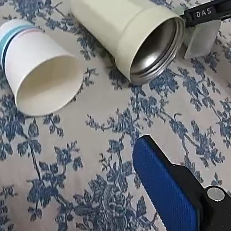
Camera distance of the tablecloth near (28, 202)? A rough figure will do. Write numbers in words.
twenty centimetres
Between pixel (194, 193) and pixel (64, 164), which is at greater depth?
pixel (64, 164)
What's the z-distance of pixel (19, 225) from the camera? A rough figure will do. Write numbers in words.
nineteen centimetres
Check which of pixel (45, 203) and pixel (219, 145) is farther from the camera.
pixel (219, 145)
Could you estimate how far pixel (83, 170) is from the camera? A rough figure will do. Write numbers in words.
twenty-three centimetres
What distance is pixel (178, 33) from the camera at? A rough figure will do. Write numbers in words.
thirty centimetres
